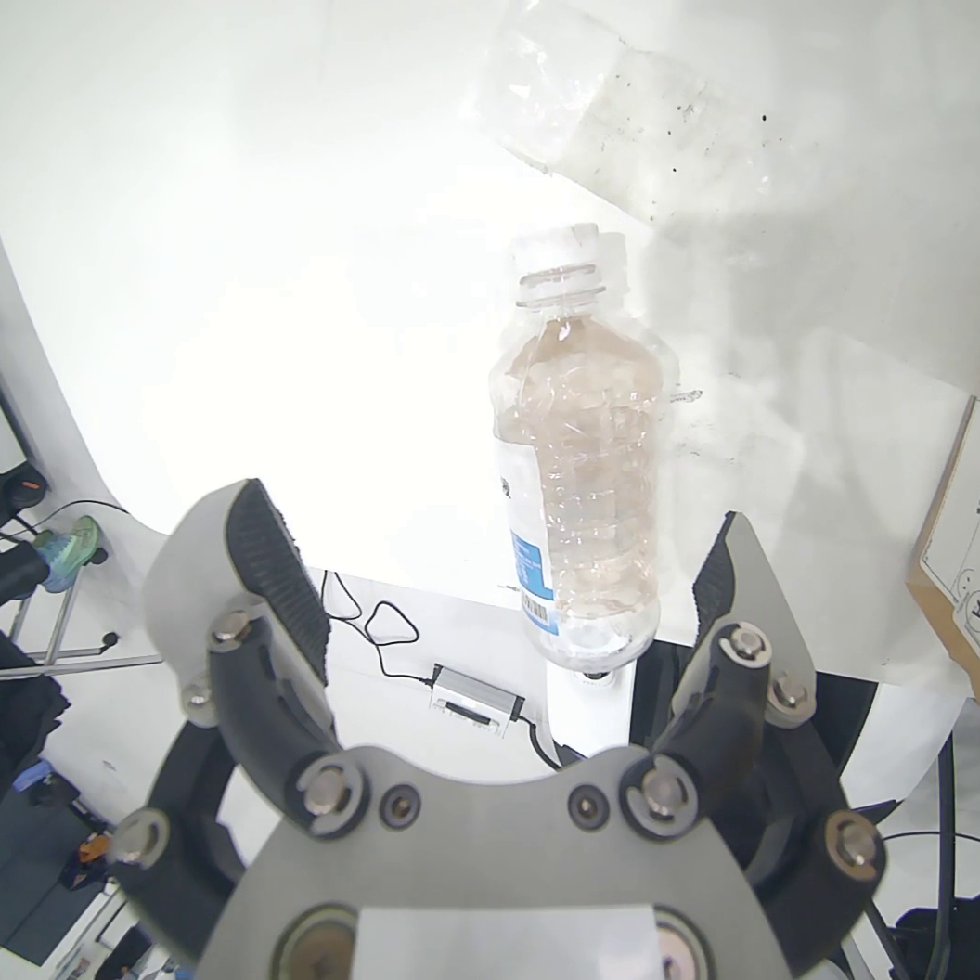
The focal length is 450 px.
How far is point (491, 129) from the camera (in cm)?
16.5
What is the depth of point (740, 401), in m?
0.188
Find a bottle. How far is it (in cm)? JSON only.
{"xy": [579, 386], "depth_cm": 15.3}
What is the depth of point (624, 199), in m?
0.164
